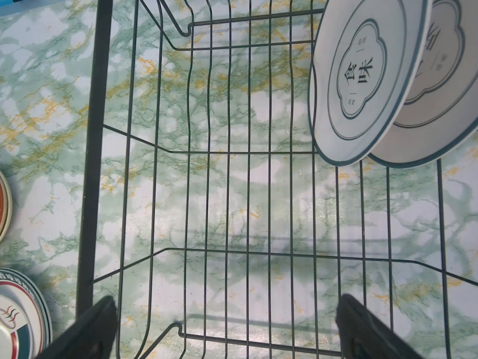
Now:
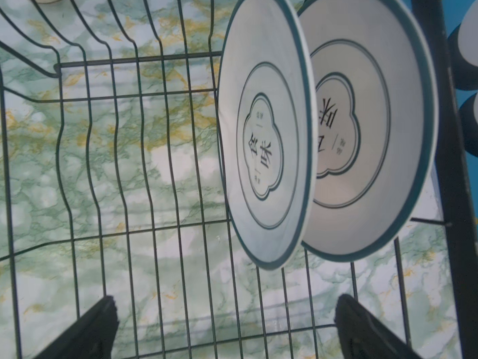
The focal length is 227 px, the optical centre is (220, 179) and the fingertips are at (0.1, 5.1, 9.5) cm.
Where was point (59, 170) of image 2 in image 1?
[180, 106]
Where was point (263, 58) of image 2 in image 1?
out of view
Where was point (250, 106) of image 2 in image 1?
[353, 36]
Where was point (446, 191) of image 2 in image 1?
out of view
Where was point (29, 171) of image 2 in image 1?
[159, 105]
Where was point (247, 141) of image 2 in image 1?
[343, 73]
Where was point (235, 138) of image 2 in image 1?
[330, 71]
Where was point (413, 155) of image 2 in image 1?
out of view
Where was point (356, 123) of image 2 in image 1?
[460, 34]
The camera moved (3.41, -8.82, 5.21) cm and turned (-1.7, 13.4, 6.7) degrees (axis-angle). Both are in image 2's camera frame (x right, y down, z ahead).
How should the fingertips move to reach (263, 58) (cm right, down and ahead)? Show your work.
Same point in image 1: out of view, so can't triangulate
Depth ≈ 14.3 cm
Right of the camera ≈ 2.7 cm
Down from the camera ≈ -7.1 cm
From the fingertips = (right, down, depth) − fingertips = (2.7, -7.1, 14.3) − (0.1, 5.1, 9.5) = (2.6, -12.2, 4.8) cm
Between the fingers? no
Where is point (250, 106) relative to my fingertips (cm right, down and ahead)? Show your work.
Same point in image 1: (353, 36)
Lens distortion: small, but non-square pixels can throw off triangulation
Depth ≈ 17.2 cm
Right of the camera ≈ 2.3 cm
Down from the camera ≈ -5.2 cm
From the fingertips = (right, down, depth) − fingertips = (2.3, -5.2, 17.2) − (0.1, 5.1, 9.5) = (2.2, -10.3, 7.7) cm
Between the fingers? no
